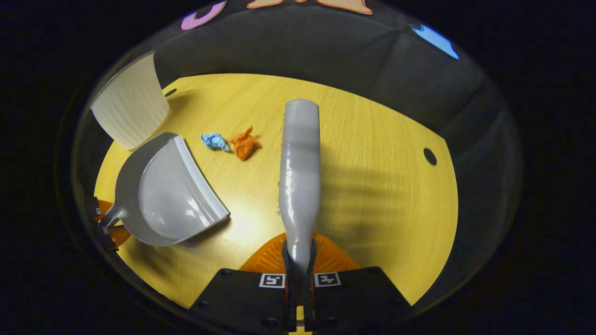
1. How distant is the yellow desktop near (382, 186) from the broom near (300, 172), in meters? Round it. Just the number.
0.16
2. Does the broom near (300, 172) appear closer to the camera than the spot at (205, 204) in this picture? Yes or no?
Yes.
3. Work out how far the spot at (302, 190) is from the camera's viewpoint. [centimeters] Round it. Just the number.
10
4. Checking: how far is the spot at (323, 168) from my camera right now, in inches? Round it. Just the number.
8
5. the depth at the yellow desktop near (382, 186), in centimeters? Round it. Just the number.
21
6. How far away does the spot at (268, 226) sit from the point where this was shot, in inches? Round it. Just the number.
7
